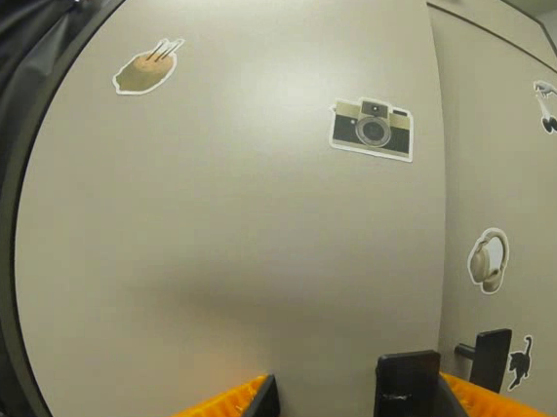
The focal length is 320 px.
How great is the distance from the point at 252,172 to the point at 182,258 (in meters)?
0.054

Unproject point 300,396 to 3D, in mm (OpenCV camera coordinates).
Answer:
(6, 101, 124)

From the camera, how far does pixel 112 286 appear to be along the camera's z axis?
12.9 cm

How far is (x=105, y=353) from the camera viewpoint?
0.400 feet

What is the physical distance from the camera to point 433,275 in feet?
0.468

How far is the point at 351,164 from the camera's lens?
151 millimetres

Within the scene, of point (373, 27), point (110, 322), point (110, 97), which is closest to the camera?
point (110, 322)

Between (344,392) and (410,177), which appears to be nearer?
(344,392)

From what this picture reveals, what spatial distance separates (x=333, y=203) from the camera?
14.6 cm

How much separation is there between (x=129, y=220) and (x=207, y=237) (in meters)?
0.040

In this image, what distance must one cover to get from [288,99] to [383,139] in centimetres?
5.6

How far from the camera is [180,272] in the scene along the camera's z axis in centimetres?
13.3

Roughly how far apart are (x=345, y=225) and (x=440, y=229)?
54mm

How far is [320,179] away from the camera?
0.148 metres

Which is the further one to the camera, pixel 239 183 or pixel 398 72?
pixel 398 72

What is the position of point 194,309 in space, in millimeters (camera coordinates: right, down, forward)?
(-40, 50, 130)

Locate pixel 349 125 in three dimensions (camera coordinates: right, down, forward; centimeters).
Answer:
(3.5, -5.0, 15.5)

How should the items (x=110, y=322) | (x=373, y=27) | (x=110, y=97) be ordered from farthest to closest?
(x=373, y=27) → (x=110, y=97) → (x=110, y=322)

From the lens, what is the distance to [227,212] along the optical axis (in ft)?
0.461

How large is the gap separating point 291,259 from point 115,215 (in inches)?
3.48

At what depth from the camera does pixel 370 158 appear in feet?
0.500

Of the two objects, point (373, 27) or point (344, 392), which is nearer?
point (344, 392)

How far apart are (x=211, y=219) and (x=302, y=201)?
4.3cm
